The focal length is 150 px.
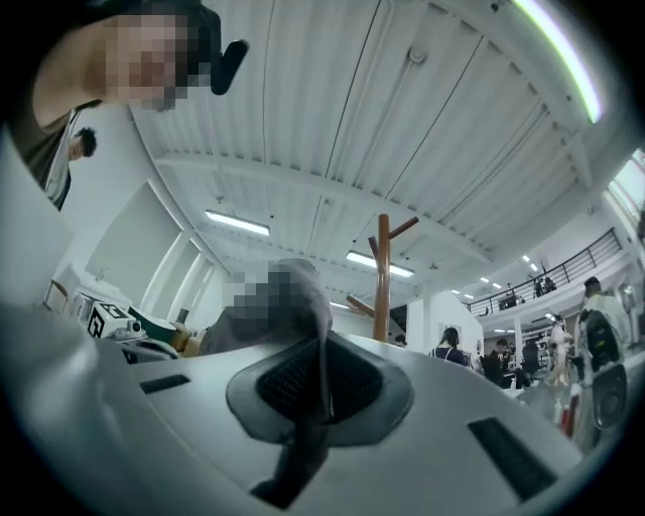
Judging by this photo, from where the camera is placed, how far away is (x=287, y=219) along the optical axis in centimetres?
235.1

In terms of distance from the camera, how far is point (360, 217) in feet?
6.534

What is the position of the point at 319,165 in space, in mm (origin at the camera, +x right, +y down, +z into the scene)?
(-33, -973, 1488)

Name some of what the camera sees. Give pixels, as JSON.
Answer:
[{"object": "grey cloth", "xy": [309, 295]}]

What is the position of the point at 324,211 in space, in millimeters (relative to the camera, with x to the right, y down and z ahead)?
(12, -626, 2038)

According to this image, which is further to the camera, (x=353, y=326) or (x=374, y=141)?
(x=353, y=326)

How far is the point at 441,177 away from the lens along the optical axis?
1.221 meters

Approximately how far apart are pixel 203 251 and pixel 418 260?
530.5 cm

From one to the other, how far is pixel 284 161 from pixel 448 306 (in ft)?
17.315

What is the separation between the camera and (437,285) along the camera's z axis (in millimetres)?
2798

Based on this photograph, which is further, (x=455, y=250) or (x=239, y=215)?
(x=239, y=215)

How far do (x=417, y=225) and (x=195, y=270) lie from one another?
17.058 feet

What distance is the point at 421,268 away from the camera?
2.677 meters

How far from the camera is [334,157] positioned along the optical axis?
137.7 cm

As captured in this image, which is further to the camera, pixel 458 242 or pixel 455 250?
pixel 455 250

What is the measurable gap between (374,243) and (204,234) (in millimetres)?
4063

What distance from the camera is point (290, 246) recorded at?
3.050 m

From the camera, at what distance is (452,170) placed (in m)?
1.120
